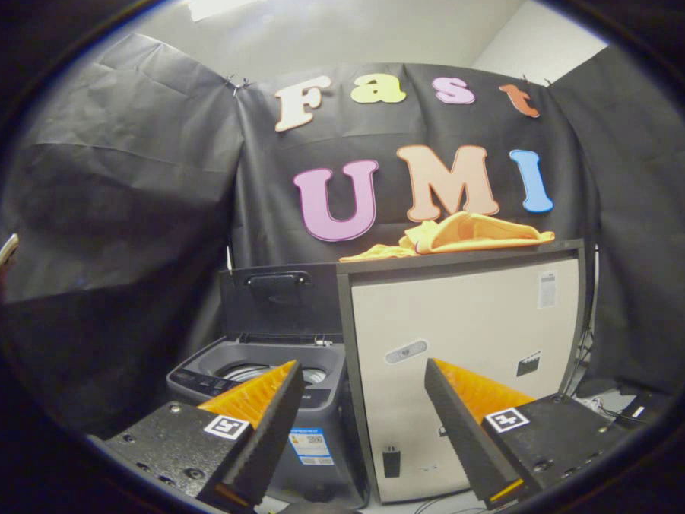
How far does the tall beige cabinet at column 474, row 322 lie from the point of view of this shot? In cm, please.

26.5 cm, roughly.

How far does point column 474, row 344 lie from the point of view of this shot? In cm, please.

26.6 cm, roughly.

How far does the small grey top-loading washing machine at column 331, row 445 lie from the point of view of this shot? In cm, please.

32.0 cm, roughly.

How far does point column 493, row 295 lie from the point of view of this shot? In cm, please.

25.9 cm, roughly.

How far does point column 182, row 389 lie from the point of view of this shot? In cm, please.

34.6 cm, roughly.

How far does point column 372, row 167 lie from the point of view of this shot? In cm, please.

82.6 cm, roughly.

